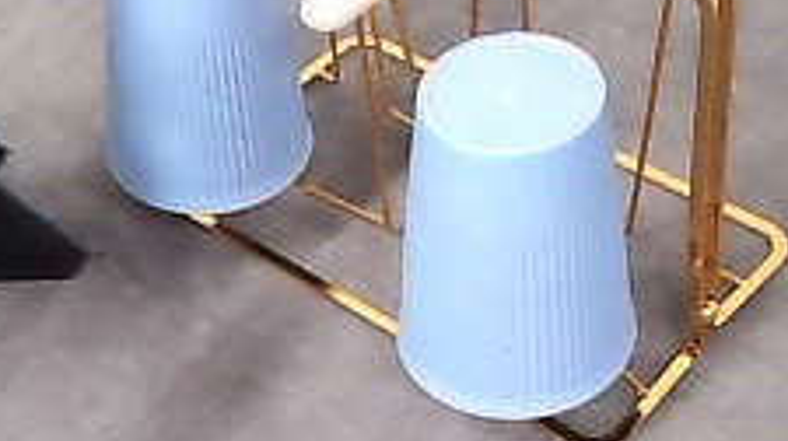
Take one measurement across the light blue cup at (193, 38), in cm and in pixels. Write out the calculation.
True size ≈ 6.2 cm
Edge pixels: (111, 40), (293, 36)
Size in the image = sqrt((293 - 111)^2 + (40 - 36)^2) = 182 px
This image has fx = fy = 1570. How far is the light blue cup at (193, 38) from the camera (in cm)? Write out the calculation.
Depth = focal length * true size / size in the image = 1570 * 6.2 / 182 = 53.5 cm
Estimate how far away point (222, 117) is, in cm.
54.4
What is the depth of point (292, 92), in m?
0.561
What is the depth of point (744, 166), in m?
0.632
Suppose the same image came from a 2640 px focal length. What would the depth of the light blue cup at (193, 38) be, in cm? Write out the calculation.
Depth = focal length * true size / size in the image = 2640 * 6.2 / 182 = 89.9 cm
